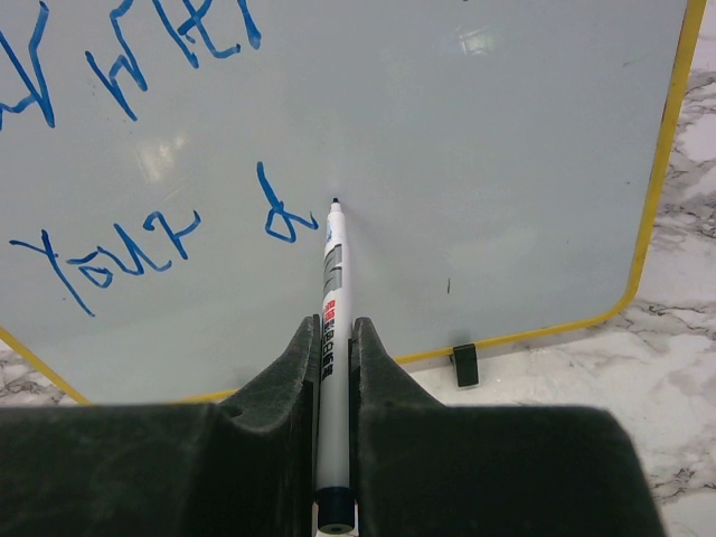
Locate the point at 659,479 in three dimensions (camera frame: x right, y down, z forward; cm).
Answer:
(16.5, 11.5, 24.0)

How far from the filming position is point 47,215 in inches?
7.64

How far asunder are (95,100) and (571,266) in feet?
0.77

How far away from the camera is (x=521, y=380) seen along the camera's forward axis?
0.28 metres

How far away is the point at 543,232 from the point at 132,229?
0.20m

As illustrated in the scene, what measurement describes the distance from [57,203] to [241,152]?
3.39 inches

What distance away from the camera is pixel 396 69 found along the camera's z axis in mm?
166

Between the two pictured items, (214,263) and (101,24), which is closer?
(101,24)

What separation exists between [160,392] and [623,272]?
28.6 cm

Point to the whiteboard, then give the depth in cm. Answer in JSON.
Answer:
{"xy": [502, 168], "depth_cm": 19.5}

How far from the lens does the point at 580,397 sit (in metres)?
0.26

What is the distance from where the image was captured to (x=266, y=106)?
17.1cm

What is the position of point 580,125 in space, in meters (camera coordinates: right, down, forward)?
(0.093, -0.062, 0.185)

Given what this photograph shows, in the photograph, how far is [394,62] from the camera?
0.16 meters

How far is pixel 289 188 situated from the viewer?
194 millimetres

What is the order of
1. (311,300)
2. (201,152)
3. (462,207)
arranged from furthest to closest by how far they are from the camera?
1. (311,300)
2. (462,207)
3. (201,152)

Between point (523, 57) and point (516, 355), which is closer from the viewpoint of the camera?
point (523, 57)

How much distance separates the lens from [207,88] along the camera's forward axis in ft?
0.54
